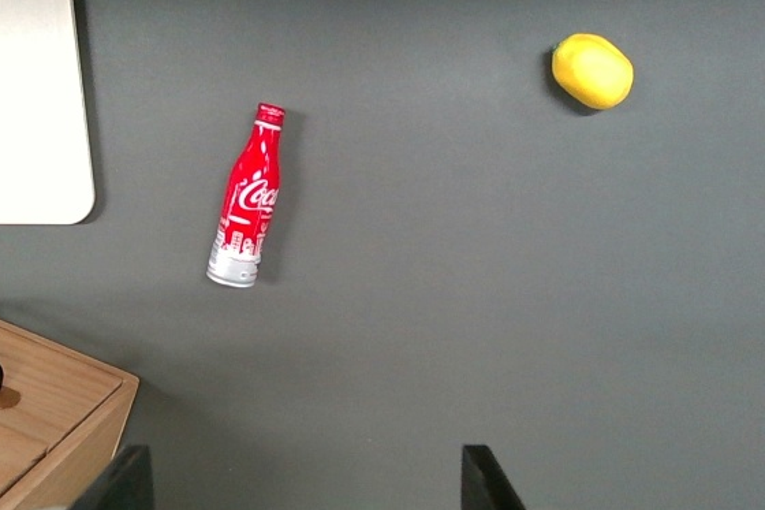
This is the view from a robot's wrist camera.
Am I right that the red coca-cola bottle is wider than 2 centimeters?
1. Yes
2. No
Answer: 1. Yes
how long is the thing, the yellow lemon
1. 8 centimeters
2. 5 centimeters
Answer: 1. 8 centimeters
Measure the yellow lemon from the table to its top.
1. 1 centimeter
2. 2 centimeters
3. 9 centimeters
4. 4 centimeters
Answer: 4. 4 centimeters
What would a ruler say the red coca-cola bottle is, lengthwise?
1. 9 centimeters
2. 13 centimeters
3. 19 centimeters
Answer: 3. 19 centimeters
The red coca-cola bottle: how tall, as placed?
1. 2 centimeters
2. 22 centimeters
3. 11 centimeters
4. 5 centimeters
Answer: 4. 5 centimeters
